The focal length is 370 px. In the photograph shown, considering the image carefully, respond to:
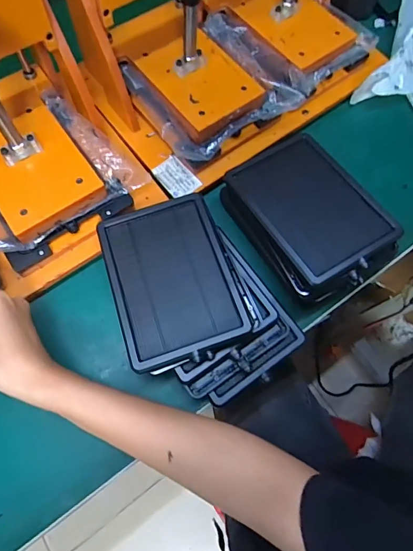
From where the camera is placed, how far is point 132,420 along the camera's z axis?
312 mm

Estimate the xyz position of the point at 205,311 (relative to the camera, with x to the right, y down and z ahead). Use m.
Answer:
(-0.002, 0.033, 0.358)

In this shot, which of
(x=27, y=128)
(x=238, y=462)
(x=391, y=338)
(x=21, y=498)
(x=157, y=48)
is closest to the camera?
(x=238, y=462)

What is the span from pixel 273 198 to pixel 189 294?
14.0 cm

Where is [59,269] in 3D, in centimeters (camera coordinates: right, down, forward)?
(-15.9, -0.7, 39.6)

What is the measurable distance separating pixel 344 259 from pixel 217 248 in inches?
4.89

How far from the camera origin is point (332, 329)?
117.3 centimetres

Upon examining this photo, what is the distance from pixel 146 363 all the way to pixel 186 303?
0.220 ft

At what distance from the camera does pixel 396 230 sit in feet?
1.249

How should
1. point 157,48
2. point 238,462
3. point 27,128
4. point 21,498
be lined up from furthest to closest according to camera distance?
point 157,48, point 27,128, point 21,498, point 238,462

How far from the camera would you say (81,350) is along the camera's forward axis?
0.404 meters

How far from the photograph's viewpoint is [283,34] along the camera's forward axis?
0.465 m

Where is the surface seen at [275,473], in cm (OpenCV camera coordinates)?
(5.3, 15.2, 29.8)

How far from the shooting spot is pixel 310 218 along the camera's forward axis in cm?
38.4

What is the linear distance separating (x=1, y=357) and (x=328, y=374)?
0.980 meters

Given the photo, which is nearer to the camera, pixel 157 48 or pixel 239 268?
pixel 239 268

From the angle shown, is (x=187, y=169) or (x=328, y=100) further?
(x=328, y=100)

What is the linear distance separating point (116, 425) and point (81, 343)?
0.401 ft

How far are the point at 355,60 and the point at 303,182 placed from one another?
0.224 metres

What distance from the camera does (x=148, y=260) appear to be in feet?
1.241

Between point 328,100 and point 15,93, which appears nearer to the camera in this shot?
point 15,93

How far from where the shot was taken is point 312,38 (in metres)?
0.464

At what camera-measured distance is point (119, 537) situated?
1.035 meters
